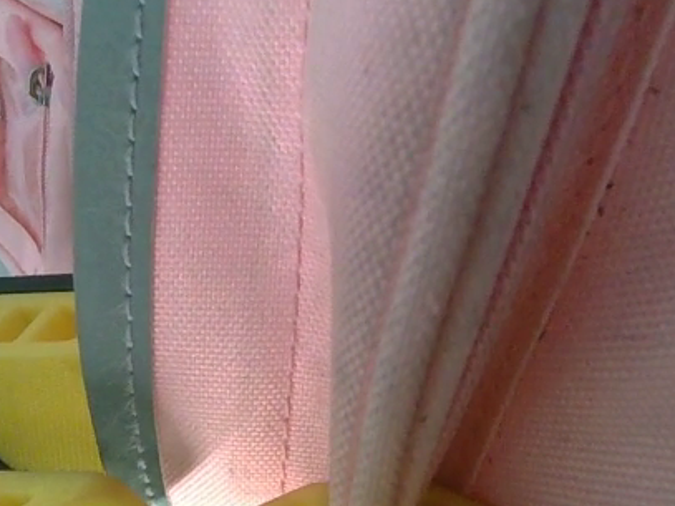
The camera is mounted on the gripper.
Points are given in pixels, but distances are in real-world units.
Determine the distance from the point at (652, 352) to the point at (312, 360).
roughly 4.0cm
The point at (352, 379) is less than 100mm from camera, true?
yes
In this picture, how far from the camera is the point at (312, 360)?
roughly 8.4cm
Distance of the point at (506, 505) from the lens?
roughly 7.9cm
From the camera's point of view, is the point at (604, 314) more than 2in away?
yes
